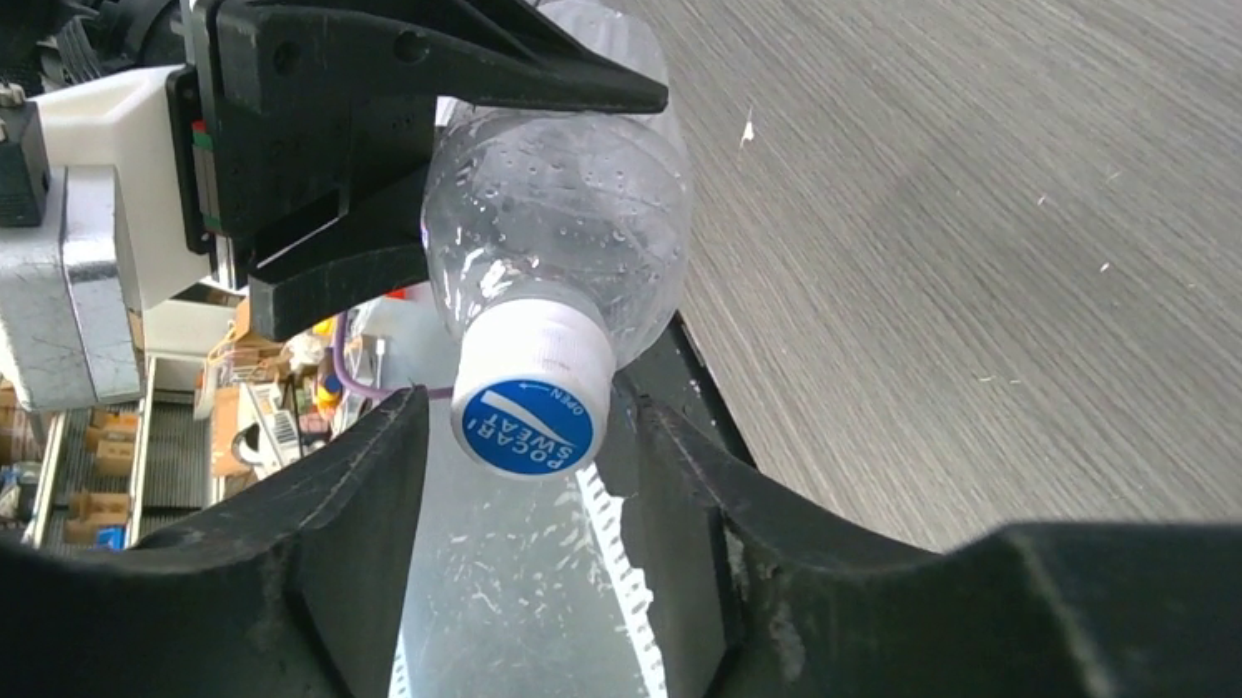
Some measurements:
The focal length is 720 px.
### Suppose a gap were cut just big enough for the wider bottle near (556, 213) to drop through. Could the cap near (531, 398) be dropped through it?
Yes

### Should a claim that the cap near (531, 398) takes up more space than the wider bottle near (556, 213) be corrected?
Yes

